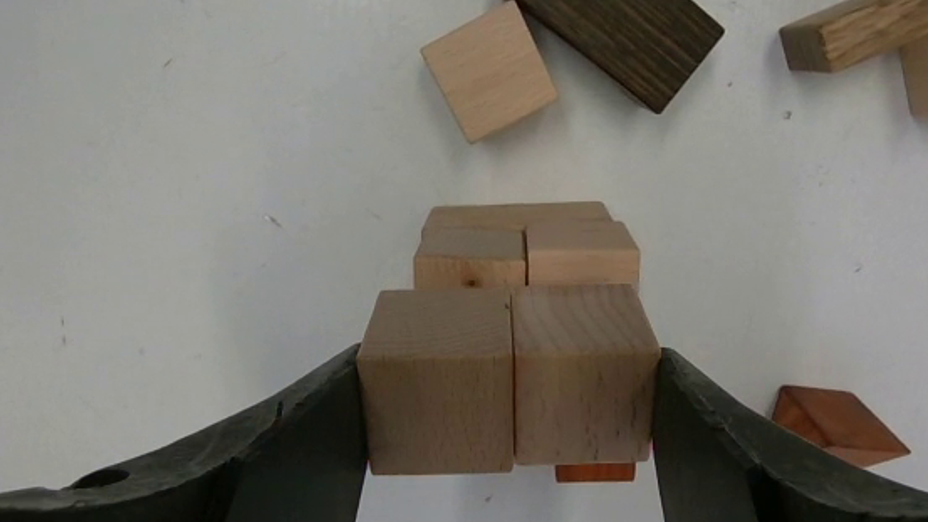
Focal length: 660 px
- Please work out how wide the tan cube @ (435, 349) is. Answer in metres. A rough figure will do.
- Approx. 0.03 m
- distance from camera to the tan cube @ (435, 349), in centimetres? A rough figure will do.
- Approx. 13 cm
